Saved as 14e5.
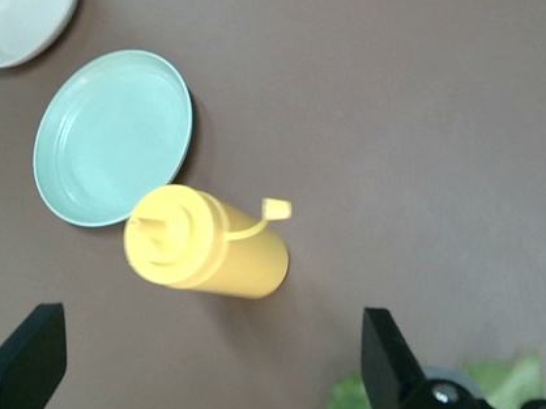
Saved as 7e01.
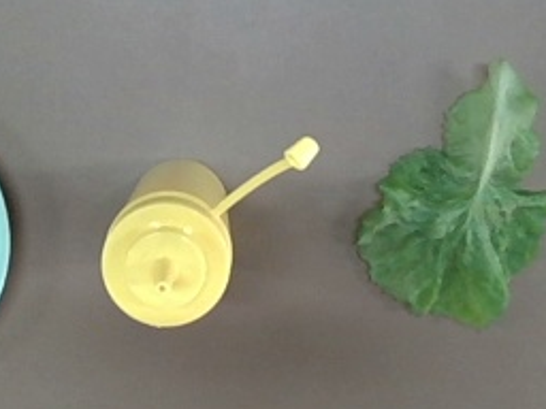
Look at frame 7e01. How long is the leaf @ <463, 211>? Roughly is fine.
around 16 cm

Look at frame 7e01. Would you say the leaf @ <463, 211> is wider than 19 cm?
No.

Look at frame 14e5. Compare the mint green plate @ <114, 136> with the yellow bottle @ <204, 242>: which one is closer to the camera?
The yellow bottle is nearer the lens.

